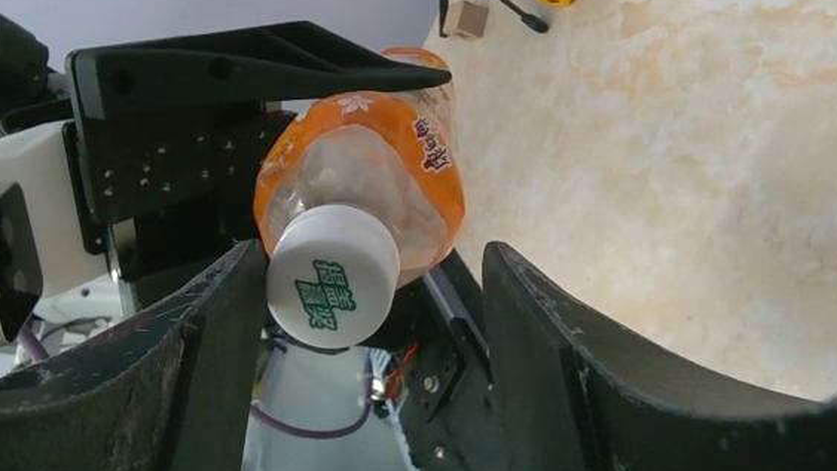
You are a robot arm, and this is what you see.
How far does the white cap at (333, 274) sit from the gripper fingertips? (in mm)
12
